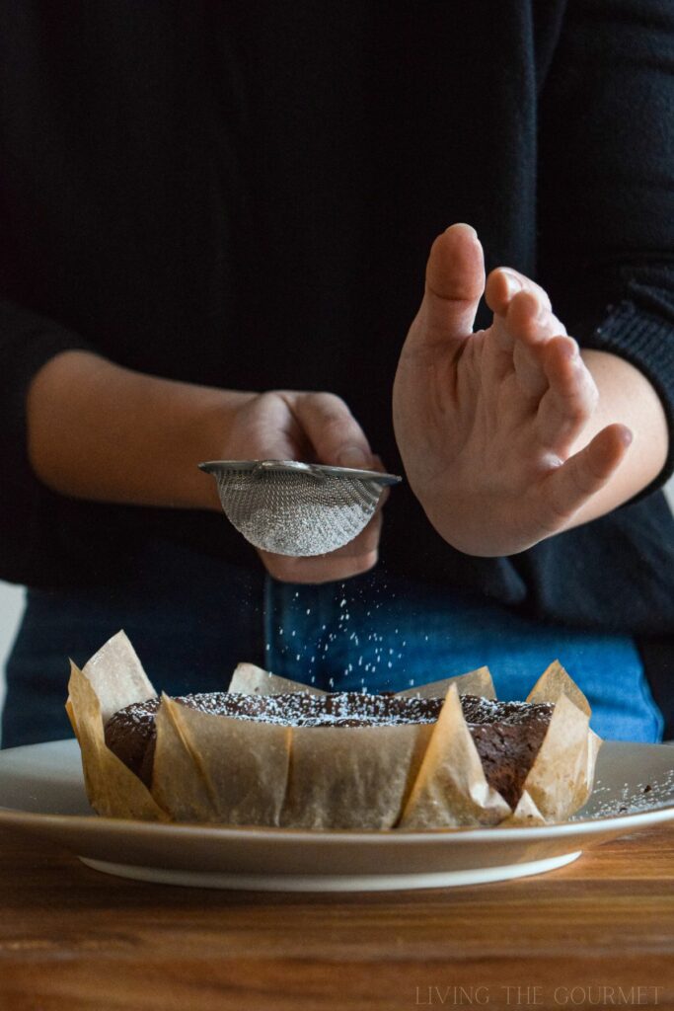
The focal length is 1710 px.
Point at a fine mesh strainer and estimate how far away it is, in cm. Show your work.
Pixel: (296, 503)
Edge pixels: (219, 495), (375, 506)
Span in pixels = √((375 - 219)² + (506 - 495)²) = 156 px
True span ≈ 6.9 cm
Distance = focal length × true span / span in pixels = 1710 × 6.9 / 156 = 75.6 cm
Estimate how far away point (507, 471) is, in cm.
71.9
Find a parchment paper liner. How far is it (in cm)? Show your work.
Pixel: (326, 758)
Edge pixels: (83, 746), (592, 770)
Span in pixels = √((592 - 83)² + (770 - 746)²) = 510 px
True span ≈ 18.3 cm
Distance = focal length × true span / span in pixels = 1710 × 18.3 / 510 = 61.4 cm
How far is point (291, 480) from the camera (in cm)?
73.5
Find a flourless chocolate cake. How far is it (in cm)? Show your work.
Pixel: (481, 716)
Edge pixels: (112, 719), (545, 731)
Span in pixels = √((545 - 112)² + (731 - 719)²) = 433 px
True span ≈ 17.2 cm
Distance = focal length × true span / span in pixels = 1710 × 17.2 / 433 = 67.9 cm
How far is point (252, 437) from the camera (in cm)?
82.9
